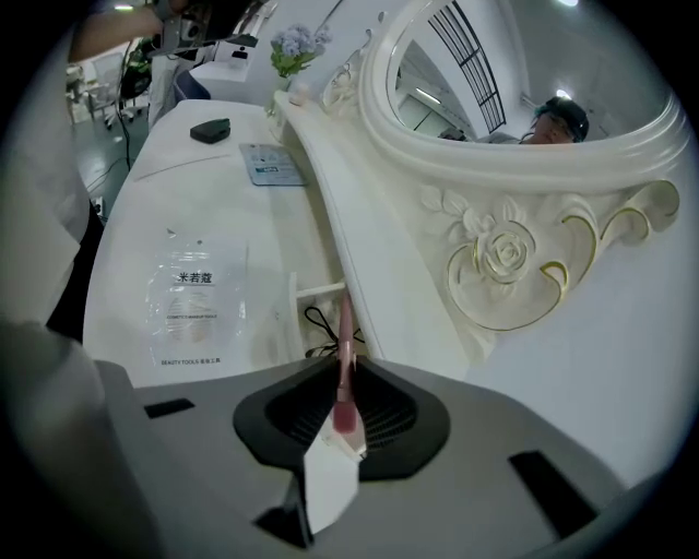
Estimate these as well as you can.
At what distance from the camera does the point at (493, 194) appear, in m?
I'd say 0.138 m.
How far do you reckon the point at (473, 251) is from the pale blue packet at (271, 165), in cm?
It comes to 36.2 cm.
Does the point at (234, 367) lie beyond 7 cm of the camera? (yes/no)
Yes.
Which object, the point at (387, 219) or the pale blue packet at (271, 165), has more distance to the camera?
The pale blue packet at (271, 165) is deeper.
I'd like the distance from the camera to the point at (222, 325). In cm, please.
That's 13.9 cm.
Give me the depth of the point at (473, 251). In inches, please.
That's 6.2 in.
